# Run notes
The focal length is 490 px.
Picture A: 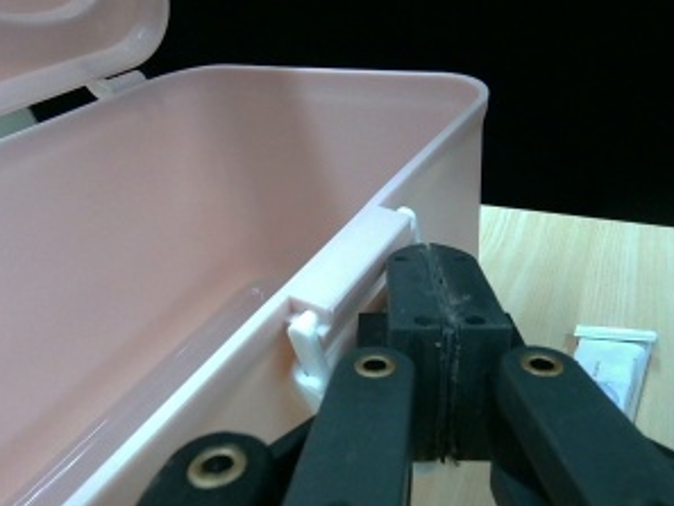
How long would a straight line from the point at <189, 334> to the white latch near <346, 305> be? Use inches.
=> 8.7
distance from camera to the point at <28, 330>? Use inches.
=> 8.2
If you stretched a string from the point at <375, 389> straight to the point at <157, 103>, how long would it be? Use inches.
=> 8.4
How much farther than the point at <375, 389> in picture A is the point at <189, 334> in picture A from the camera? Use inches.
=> 8.6
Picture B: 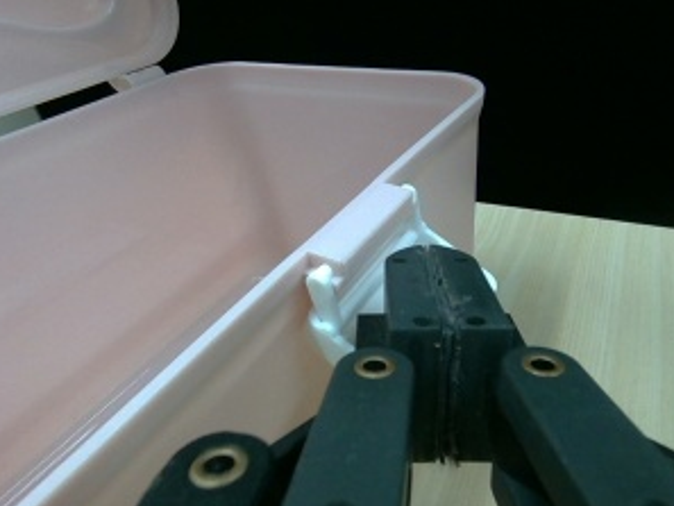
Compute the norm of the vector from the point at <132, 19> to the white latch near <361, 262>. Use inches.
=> 8.6
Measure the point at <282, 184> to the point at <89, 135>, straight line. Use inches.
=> 4.0
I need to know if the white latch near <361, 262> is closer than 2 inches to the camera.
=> No
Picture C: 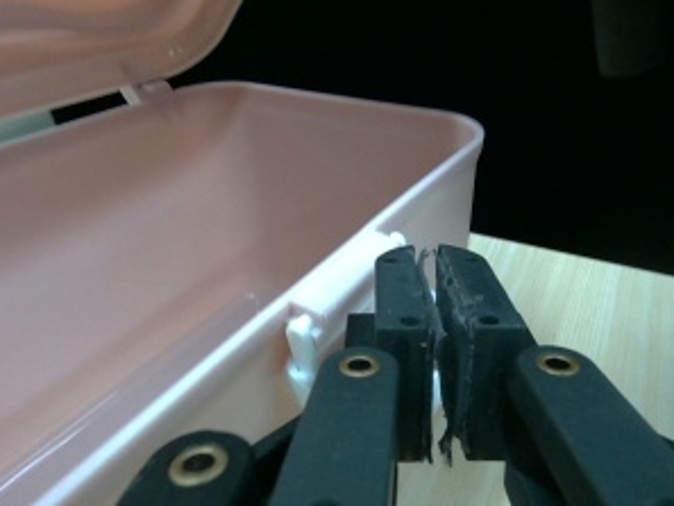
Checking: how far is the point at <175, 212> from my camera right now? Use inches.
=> 10.6
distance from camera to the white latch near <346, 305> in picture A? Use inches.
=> 3.1
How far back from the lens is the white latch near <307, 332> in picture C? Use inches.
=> 3.9
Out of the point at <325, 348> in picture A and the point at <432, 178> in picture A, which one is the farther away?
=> point at <432, 178> in picture A
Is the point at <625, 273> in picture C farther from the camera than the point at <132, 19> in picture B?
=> Yes
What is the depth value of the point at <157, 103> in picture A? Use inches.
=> 9.3
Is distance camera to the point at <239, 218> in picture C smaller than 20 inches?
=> Yes
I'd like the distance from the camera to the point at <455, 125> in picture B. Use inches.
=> 6.2
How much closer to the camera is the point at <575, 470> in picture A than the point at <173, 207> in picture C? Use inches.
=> 8.6
